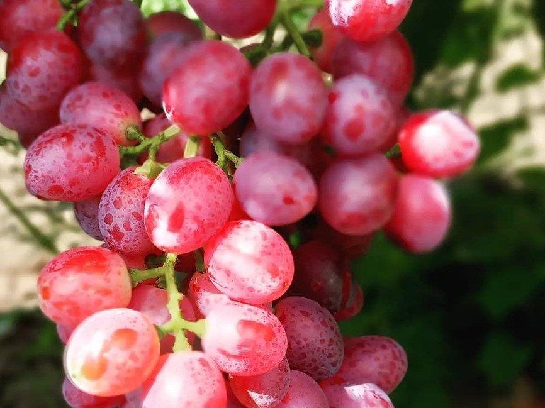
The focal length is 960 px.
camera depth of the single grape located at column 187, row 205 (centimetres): 23.4
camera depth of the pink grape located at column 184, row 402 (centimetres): 23.2
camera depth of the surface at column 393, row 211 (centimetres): 22.8
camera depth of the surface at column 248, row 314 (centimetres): 23.8
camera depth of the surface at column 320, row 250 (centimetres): 25.9
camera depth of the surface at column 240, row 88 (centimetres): 24.6
